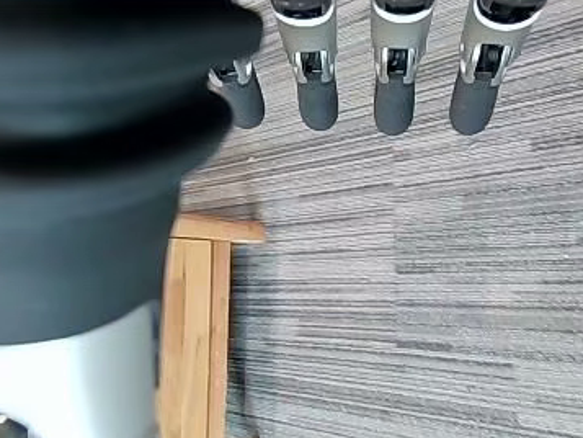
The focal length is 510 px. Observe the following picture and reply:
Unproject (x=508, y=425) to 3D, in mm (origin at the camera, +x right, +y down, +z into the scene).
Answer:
(251, 240, 567)

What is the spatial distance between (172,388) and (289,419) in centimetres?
18.9

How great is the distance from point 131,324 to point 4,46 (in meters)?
0.039

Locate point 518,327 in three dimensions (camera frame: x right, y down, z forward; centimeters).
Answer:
(26.2, 12.5, 56.8)

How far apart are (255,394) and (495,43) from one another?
78.2 centimetres

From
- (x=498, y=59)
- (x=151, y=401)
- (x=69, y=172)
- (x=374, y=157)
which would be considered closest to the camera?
(x=69, y=172)

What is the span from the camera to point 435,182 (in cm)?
65.2

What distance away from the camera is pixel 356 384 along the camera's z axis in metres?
0.709

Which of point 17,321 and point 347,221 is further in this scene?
point 347,221

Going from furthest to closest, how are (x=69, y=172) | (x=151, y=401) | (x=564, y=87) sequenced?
(x=564, y=87) → (x=151, y=401) → (x=69, y=172)

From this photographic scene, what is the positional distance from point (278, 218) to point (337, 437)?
0.342m

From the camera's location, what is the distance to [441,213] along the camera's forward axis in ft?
2.111

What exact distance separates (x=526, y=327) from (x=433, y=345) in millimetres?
121

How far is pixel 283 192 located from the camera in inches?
32.52

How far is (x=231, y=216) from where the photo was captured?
2.968 ft

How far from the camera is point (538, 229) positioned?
1.845ft

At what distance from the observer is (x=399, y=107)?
17.6 cm

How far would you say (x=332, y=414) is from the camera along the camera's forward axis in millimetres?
732

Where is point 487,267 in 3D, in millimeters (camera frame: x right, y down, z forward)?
(235, 58, 599)

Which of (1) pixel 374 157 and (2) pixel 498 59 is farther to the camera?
(1) pixel 374 157

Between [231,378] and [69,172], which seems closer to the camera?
[69,172]

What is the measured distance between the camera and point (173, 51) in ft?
0.201

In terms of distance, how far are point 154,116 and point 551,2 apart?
634 mm
